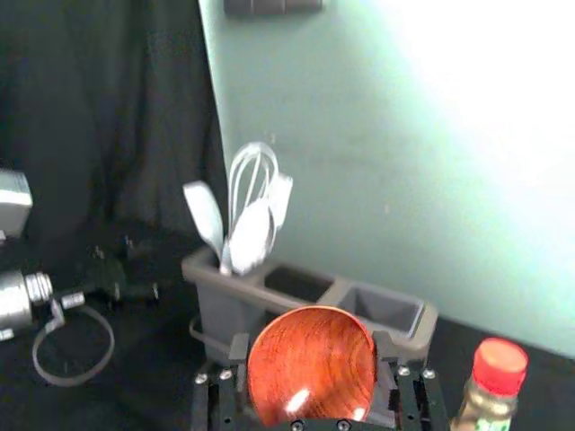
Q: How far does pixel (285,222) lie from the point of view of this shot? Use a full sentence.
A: From the lens, pixel (285,222) is about 39.7 inches away.
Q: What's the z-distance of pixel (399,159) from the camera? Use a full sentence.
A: The z-distance from the camera to pixel (399,159) is 30.7 inches.
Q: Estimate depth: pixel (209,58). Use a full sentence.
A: Pixel (209,58) appears at a camera distance of 37.6 inches.
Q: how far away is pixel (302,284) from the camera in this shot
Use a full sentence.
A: The image puts pixel (302,284) at a depth of 12.8 inches.
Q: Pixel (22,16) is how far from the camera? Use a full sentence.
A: Looking through the camera, pixel (22,16) is about 25.6 inches away.
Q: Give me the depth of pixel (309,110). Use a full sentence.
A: Measured from the camera, pixel (309,110) is 33.7 inches away.
